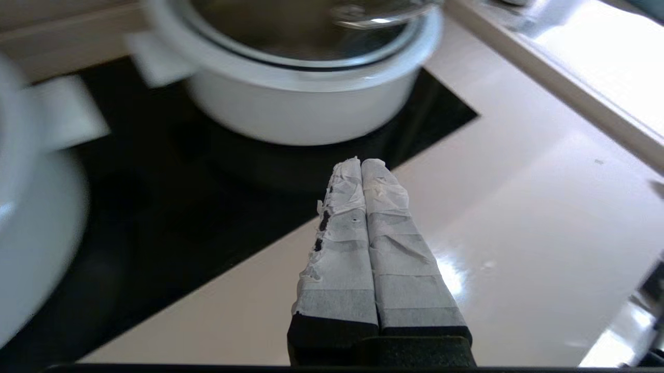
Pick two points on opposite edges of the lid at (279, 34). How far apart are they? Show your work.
Real size ≈ 22.2 cm
Edges: (201, 34), (414, 34)
Size in the image = 414 - 201 = 213 px
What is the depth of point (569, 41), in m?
0.590
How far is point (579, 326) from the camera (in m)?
0.345
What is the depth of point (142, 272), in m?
0.317
